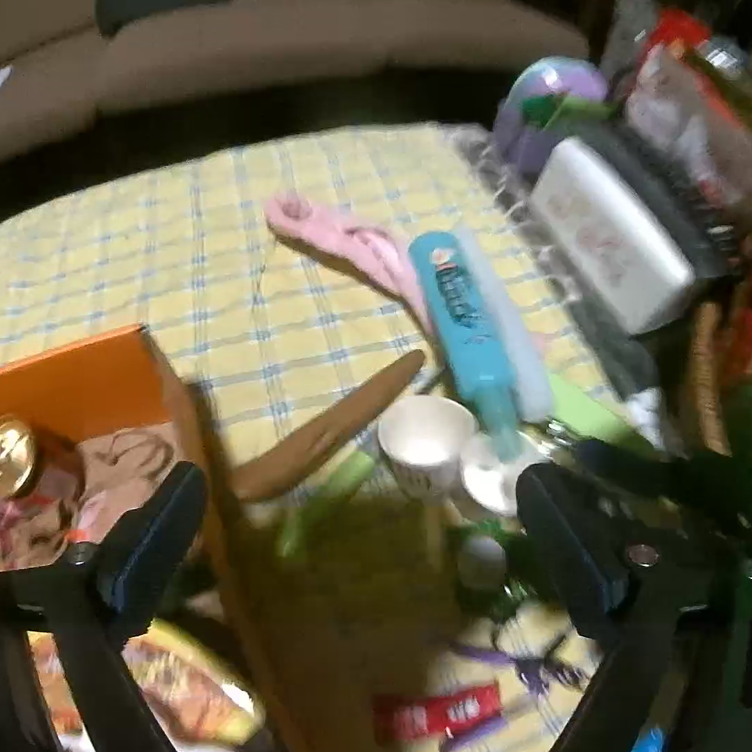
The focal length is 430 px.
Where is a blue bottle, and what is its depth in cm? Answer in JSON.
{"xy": [477, 359], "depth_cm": 23.4}
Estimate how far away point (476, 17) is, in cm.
82.7
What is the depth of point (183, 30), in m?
0.67
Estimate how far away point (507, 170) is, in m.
0.42
